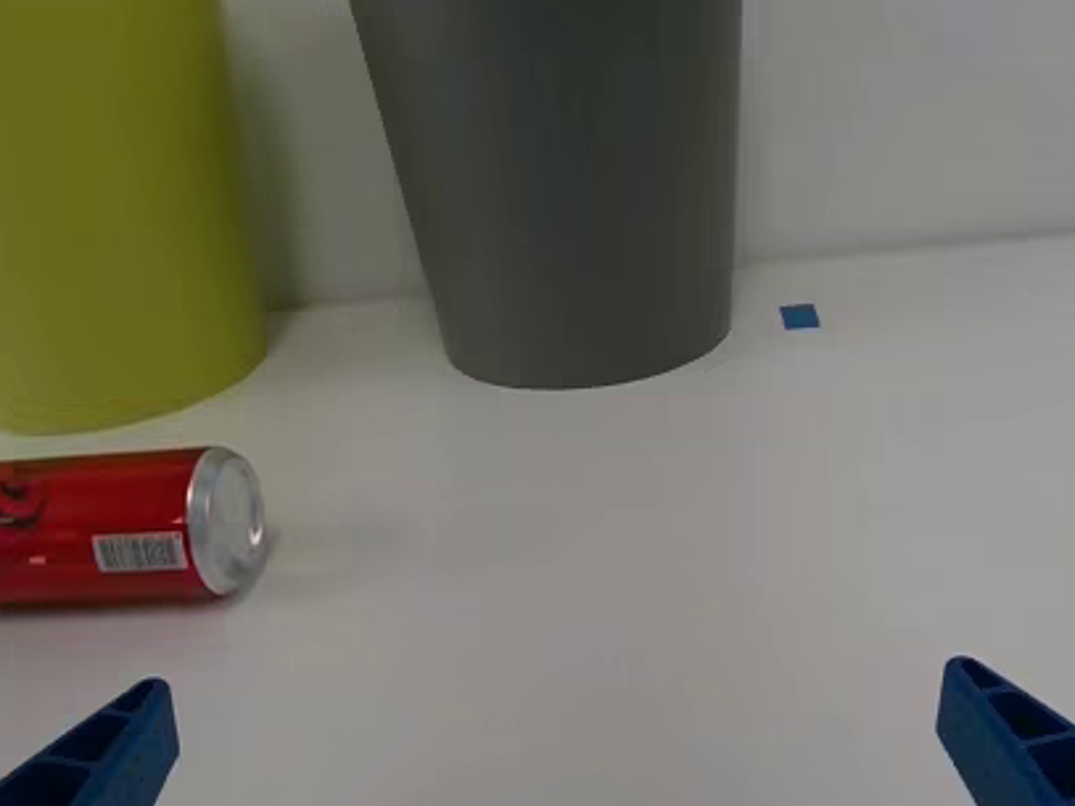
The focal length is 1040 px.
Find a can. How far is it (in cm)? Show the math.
Location: (154, 521)
Endpoints: (93, 455), (99, 600)
Size in the image = sqrt((99 - 93)**2 + (600 - 455)**2) = 145 px
True size ~ 5.0 cm
Distance = focal length * true size / size in the image = 1040 * 5.0 / 145 = 35.9 cm
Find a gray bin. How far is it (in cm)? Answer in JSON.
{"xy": [561, 107], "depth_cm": 44.3}
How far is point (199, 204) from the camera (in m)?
0.527
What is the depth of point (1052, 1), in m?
0.596
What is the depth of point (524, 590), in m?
0.353
